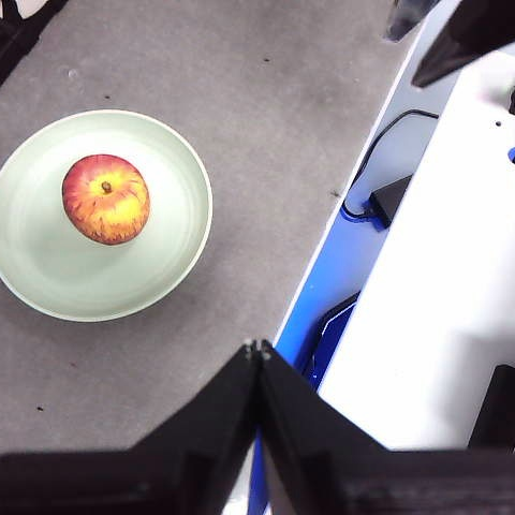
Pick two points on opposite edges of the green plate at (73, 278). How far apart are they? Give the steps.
Actual size ≈ 19.6 cm
Opposite edges: (98, 111), (98, 320)
Apparent size = 320 - 111 = 209 px
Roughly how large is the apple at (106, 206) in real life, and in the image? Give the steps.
Actual size ≈ 7.5 cm
Opposite edges: (106, 155), (106, 244)
Apparent size = 244 - 155 = 89 px
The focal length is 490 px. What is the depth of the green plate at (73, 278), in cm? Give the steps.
Distance = focal length · actual size / apparent size = 490 · 19.6 / 209 = 46.0 cm
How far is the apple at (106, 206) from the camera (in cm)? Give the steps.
Distance = focal length · actual size / apparent size = 490 · 7.5 / 89 = 41.3 cm
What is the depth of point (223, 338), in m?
0.425
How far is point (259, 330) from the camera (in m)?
0.426
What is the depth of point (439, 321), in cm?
43.3
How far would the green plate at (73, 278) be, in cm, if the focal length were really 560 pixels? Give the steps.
Distance = focal length · actual size / apparent size = 560 · 19.6 / 209 = 52.5 cm
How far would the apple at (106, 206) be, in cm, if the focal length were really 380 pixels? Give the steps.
Distance = focal length · actual size / apparent size = 380 · 7.5 / 89 = 32.0 cm
